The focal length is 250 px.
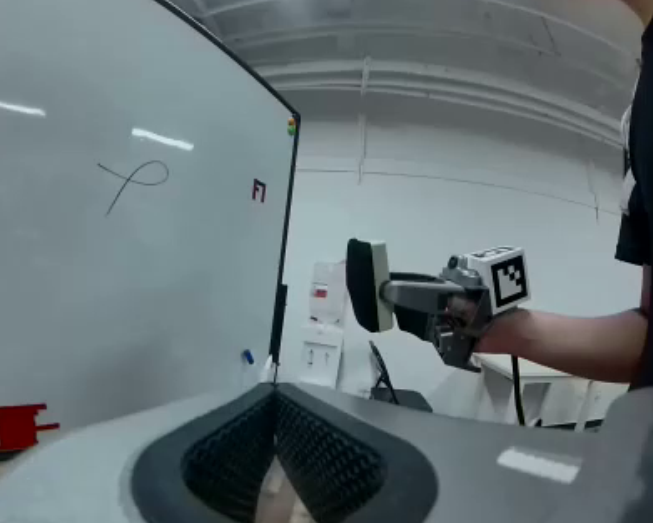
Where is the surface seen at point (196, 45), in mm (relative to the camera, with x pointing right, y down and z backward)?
(-278, -512, -428)

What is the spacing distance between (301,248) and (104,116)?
191.7cm

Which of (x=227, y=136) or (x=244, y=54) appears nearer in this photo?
(x=227, y=136)

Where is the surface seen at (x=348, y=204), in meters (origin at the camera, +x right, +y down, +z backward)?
(0.196, -0.495, -2.200)

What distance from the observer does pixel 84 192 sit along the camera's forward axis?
273mm

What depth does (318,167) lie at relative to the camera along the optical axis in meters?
2.261

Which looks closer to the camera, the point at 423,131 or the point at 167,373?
the point at 167,373

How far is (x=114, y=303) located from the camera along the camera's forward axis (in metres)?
0.326

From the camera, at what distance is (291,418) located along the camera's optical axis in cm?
9.1

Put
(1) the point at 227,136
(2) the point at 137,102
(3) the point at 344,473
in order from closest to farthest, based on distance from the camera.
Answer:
1. (3) the point at 344,473
2. (2) the point at 137,102
3. (1) the point at 227,136

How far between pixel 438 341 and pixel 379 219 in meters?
1.917

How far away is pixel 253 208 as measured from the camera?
2.107ft

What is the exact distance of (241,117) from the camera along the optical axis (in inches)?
22.91

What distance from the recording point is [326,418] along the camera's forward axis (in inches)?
3.13

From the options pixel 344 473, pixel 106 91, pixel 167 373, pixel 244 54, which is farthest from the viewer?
pixel 244 54

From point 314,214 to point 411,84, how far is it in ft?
4.467

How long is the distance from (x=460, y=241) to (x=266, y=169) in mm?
1891

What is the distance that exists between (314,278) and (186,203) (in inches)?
59.98

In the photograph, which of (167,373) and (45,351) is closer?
(45,351)

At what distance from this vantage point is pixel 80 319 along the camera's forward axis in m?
0.272

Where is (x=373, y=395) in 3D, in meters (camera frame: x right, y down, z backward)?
(0.380, 1.004, -1.802)

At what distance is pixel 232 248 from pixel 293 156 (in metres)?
0.412

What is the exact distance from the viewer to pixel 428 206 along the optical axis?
2.121m
